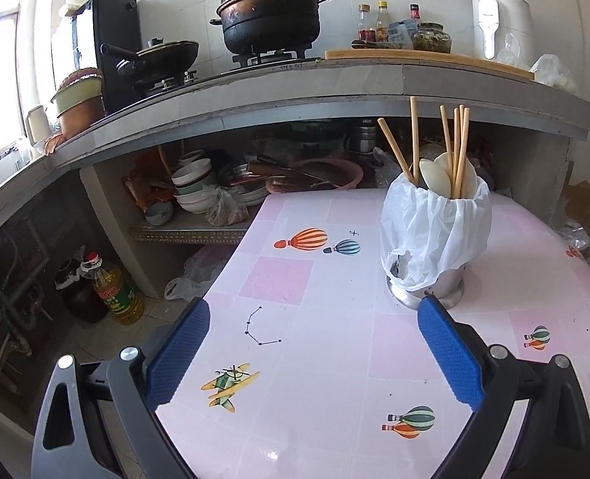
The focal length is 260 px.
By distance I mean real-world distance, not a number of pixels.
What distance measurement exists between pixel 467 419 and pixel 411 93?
0.486m

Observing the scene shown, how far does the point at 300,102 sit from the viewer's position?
1.392 feet

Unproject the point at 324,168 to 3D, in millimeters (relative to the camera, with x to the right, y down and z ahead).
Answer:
(85, -213, 755)

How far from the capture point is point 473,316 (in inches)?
11.10

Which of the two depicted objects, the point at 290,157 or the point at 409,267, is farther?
the point at 290,157

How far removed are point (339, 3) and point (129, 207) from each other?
1.103 m

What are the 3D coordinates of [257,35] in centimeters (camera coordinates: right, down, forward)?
(-10.2, -48.7, 48.5)

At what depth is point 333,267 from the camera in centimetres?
40.9

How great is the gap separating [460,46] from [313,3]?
24.10 inches

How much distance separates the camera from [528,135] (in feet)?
1.364

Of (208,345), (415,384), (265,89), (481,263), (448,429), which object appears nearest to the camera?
(448,429)

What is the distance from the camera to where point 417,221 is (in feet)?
0.786

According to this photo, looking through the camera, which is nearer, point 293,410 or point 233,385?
point 293,410

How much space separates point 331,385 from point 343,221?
32.3cm

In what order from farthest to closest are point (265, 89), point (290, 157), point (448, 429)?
point (290, 157) > point (265, 89) > point (448, 429)

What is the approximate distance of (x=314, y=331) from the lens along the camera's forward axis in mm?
317

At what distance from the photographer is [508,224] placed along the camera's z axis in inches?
16.08

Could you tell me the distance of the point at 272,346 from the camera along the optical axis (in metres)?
0.305

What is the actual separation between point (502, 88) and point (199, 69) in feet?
3.615

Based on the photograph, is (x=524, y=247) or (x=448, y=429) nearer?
(x=448, y=429)

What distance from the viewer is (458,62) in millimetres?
319

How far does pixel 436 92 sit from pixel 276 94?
29.0 centimetres

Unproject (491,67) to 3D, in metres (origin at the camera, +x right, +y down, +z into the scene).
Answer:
(0.362, -0.321, 0.301)
